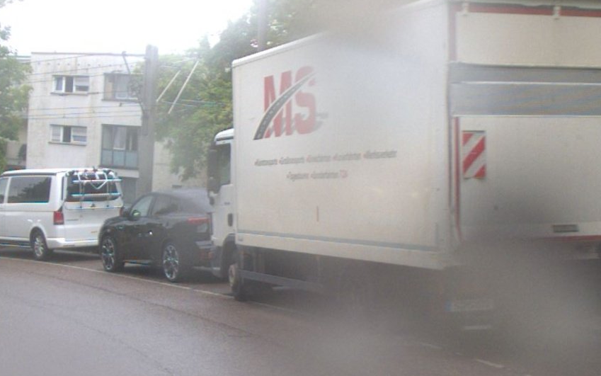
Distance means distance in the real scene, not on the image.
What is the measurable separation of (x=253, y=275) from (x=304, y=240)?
1985 millimetres

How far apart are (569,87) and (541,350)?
2506 mm

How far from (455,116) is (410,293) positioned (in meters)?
2.73

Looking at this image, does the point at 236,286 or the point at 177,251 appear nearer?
the point at 236,286

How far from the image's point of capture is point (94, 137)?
6417cm

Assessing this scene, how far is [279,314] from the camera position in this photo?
49.2ft

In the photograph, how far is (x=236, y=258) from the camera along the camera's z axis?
1719 centimetres

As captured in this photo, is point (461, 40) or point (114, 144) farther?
point (114, 144)

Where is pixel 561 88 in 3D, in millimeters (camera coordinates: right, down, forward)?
(2601, -950, 11545)

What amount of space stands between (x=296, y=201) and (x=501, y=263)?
403 cm

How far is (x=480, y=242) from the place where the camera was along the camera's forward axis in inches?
428

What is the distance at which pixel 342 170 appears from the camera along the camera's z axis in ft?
42.9

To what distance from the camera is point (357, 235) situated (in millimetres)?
12805

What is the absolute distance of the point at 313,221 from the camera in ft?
45.9

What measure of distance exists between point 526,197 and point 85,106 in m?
55.4

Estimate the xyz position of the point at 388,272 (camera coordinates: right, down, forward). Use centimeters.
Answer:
(99, 91, 1286)

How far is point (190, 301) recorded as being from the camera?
1711 centimetres

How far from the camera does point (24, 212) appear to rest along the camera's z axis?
2595 centimetres

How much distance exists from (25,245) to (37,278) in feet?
16.9

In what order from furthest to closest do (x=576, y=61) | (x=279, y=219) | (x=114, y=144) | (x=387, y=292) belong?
(x=114, y=144), (x=279, y=219), (x=387, y=292), (x=576, y=61)

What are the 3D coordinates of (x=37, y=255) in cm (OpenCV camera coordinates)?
(-585, 145, 2521)

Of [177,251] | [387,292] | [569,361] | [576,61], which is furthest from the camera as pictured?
[177,251]

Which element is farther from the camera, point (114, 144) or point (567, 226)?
point (114, 144)
